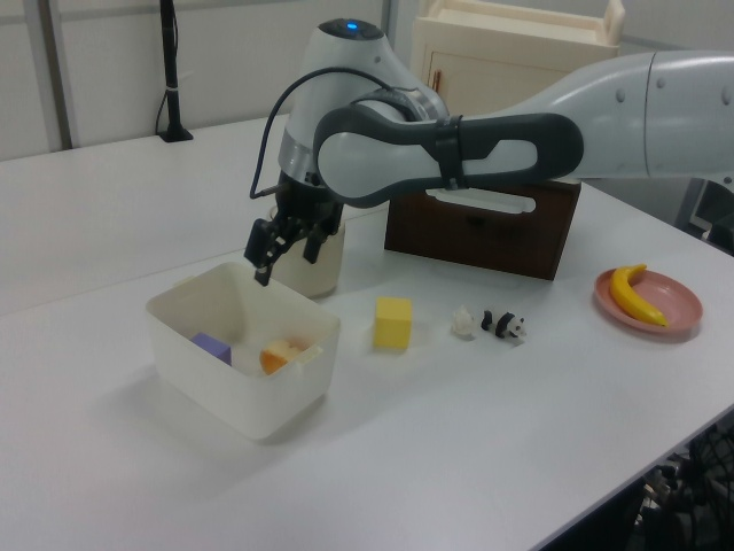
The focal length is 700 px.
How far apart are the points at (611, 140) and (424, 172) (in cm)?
16.5
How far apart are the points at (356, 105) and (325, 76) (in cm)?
6.4
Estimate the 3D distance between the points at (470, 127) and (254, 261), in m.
0.360
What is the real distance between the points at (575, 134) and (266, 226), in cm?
39.2
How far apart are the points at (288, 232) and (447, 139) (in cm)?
30.9
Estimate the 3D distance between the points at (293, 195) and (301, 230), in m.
0.057
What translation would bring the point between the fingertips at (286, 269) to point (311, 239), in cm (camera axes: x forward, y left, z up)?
1.0, -3.4, 4.1
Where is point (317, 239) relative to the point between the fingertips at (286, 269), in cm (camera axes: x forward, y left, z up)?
0.4, -4.2, 4.1
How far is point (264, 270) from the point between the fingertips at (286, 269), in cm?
6.0
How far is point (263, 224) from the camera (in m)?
0.846
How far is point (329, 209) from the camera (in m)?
0.863
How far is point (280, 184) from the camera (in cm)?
84.7
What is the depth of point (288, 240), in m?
0.879
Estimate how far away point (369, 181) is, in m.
0.665
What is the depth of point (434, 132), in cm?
63.0
